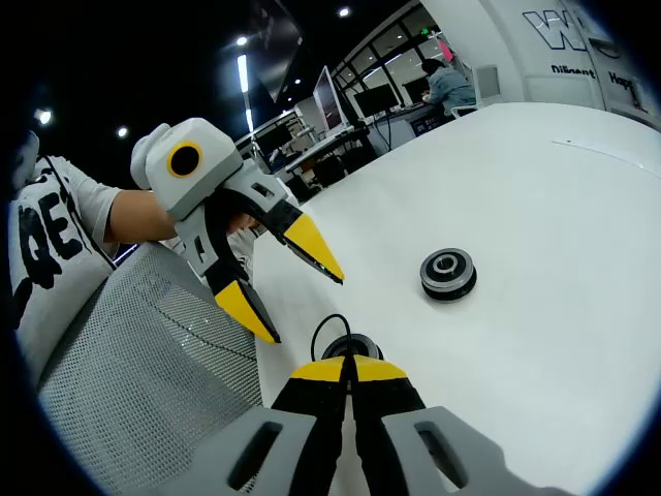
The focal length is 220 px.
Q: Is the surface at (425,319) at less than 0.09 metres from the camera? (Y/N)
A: N
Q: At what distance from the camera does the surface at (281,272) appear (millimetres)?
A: Roughly 319 millimetres from the viewpoint.
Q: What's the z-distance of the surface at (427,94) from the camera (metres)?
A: The surface at (427,94) sits about 1.638 metres away.
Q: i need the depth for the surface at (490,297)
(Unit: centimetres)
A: That's 12.5 centimetres.
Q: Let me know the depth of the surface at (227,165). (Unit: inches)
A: Looks like 5.8 inches.
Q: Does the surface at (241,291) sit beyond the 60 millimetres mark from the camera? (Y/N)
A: Y
